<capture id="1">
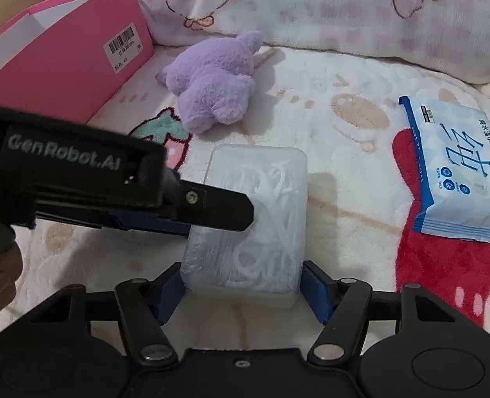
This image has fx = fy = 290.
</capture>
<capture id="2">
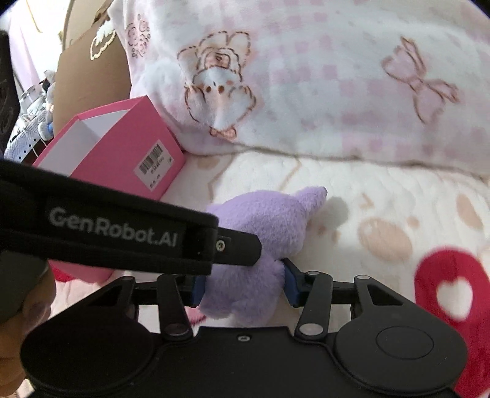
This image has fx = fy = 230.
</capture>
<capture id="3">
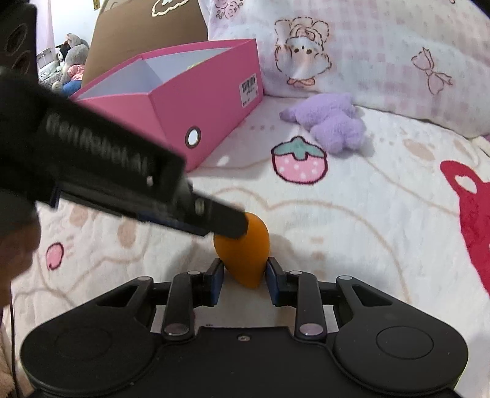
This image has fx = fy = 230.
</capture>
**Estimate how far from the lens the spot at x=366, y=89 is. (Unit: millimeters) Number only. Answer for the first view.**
219

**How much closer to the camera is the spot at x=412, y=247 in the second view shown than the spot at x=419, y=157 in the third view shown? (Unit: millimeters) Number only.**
70

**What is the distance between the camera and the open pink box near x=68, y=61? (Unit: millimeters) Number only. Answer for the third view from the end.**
210

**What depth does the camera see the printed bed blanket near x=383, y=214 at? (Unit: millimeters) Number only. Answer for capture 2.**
162

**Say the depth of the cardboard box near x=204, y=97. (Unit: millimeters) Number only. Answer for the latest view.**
224

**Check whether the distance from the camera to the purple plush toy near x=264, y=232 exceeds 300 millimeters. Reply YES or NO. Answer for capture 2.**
NO

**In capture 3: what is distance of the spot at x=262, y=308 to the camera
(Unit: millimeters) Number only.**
142

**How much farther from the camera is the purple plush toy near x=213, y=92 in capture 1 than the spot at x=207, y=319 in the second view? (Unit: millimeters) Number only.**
38

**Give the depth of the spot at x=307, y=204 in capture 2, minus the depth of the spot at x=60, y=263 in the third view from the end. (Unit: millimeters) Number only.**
-27

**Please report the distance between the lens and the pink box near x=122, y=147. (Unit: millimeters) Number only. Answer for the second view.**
204

